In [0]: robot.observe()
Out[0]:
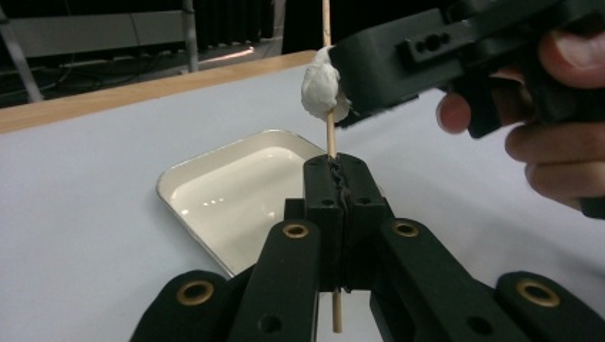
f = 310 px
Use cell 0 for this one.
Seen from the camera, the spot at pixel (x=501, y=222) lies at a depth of 287 mm.
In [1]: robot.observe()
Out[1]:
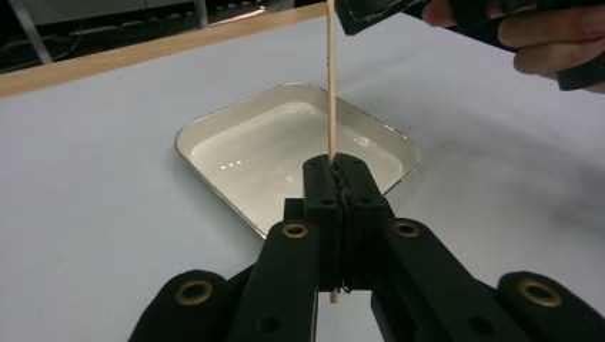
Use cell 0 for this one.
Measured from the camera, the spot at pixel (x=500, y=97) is 161 mm away.
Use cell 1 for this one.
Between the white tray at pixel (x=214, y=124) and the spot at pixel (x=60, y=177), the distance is 117 mm.
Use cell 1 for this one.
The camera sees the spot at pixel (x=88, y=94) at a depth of 298 mm.
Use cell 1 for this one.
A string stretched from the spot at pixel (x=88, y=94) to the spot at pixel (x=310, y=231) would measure 322 mm.
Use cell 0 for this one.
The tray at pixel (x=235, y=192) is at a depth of 271 mm.
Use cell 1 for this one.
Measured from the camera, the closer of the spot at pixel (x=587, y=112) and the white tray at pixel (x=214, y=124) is the white tray at pixel (x=214, y=124).
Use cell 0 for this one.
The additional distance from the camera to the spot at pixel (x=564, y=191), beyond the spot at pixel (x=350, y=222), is 70 mm.
